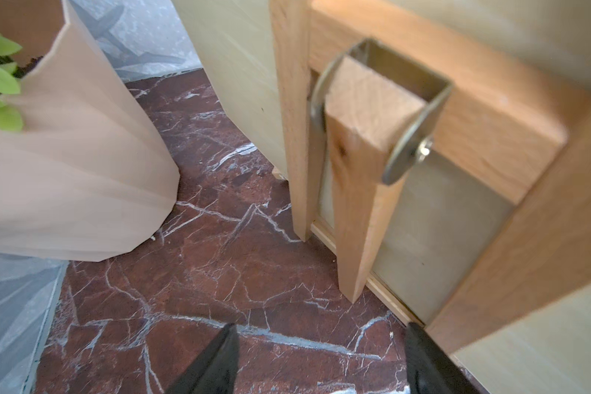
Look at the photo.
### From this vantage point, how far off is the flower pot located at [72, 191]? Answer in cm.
19.3 centimeters

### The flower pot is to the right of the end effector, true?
no

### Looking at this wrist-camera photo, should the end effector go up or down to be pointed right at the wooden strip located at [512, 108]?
up

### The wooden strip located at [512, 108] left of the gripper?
no

